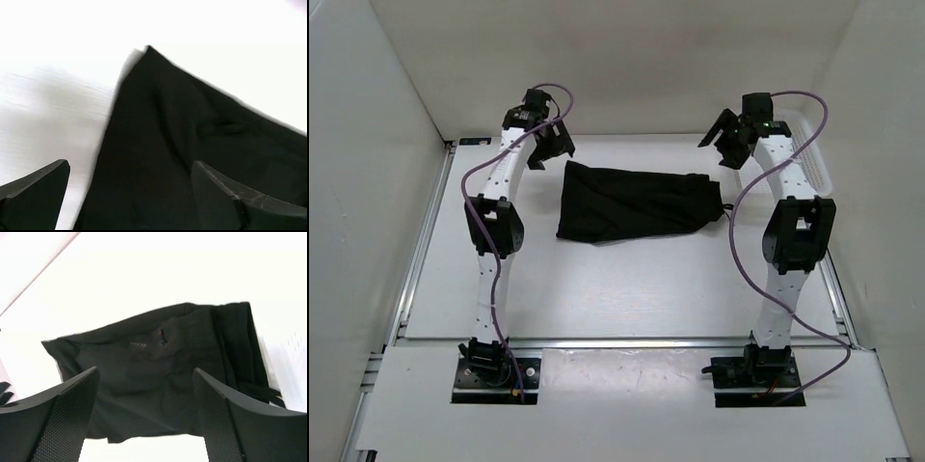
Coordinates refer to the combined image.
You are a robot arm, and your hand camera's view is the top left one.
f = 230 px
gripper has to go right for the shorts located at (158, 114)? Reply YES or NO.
YES
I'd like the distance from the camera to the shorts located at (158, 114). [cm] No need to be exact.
27 cm
